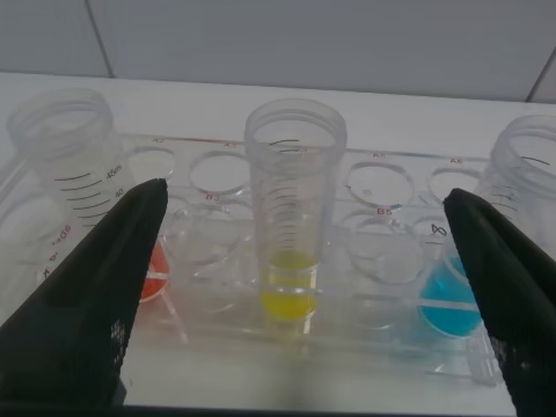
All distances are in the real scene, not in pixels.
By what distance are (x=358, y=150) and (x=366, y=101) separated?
97mm

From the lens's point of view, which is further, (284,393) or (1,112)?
(1,112)

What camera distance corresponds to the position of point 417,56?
0.329m

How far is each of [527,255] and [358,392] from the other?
0.381 ft

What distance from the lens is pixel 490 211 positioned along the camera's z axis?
0.342ft

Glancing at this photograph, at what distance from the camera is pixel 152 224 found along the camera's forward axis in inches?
4.29

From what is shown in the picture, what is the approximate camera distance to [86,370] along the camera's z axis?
71mm

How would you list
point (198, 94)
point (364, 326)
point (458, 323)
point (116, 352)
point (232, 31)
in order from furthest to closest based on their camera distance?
point (198, 94) > point (232, 31) > point (364, 326) > point (458, 323) > point (116, 352)

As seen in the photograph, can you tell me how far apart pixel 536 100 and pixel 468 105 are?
6.5cm

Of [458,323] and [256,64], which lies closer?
[458,323]

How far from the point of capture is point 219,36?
33.5 centimetres

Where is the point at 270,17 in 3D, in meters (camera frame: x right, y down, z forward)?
(-0.006, -0.161, 0.319)

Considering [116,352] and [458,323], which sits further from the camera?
[458,323]

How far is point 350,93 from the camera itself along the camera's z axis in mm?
358

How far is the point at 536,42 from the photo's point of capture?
30.9 cm

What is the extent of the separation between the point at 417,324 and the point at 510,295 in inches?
4.54

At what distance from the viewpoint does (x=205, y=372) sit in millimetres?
182

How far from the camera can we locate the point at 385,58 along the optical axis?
0.333 metres

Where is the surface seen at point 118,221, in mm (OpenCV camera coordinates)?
(-41, 3, 97)

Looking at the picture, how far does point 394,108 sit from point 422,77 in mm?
38

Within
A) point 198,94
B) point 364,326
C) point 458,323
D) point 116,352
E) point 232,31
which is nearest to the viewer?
point 116,352

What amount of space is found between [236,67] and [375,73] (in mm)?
129

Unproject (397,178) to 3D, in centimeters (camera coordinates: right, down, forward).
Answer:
(8.7, -2.1, 27.5)
